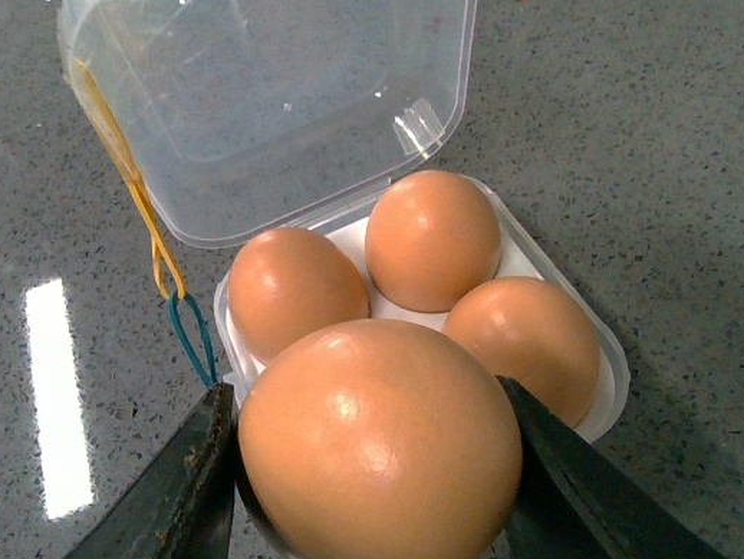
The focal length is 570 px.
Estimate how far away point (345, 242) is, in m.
0.19
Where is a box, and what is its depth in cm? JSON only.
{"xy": [614, 382], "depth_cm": 14.3}
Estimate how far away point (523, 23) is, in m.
0.29
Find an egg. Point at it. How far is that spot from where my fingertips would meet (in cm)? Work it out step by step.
Where the fingertips would meet: at (349, 399), depth ≈ 10.0 cm
Egg: at (379, 450), depth ≈ 7.5 cm
Forward = object depth − fingertip depth = 7.5 − 10.0 = -2.5 cm
Right of the fingertips ≈ 0.2 cm
Down from the fingertips ≈ 0.1 cm
Straight-line distance = √(forward² + right² + down²) = √((-2.5)² + 0.2² + 0.1²) = 2.5 cm
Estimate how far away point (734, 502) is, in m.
0.16
